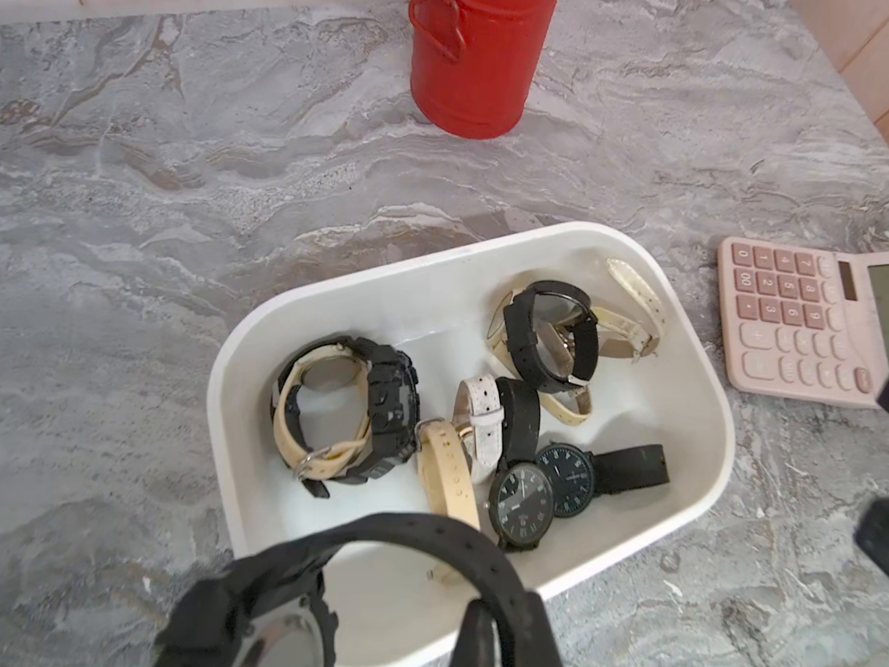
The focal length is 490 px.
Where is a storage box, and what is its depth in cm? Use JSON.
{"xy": [419, 305], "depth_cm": 27.7}
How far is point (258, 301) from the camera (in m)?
0.289
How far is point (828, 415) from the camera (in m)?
0.357
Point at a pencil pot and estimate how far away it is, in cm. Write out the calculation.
Pixel: (477, 19)
Edges: (409, 17), (539, 58)
Apparent size = sqrt((539 - 409)**2 + (58 - 17)**2) = 136 px
Physical size ~ 8.4 cm
Distance from the camera = focal length * physical size / apparent size = 490 * 8.4 / 136 = 30.3 cm
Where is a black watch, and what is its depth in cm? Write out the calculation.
Pixel: (584, 474)
Edges: (552, 483), (660, 444)
Apparent size = sqrt((660 - 552)**2 + (483 - 444)**2) = 115 px
Physical size ~ 6.4 cm
Distance from the camera = focal length * physical size / apparent size = 490 * 6.4 / 115 = 27.3 cm
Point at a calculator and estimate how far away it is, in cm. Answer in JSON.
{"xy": [827, 320], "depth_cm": 35.9}
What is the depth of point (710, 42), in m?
0.479
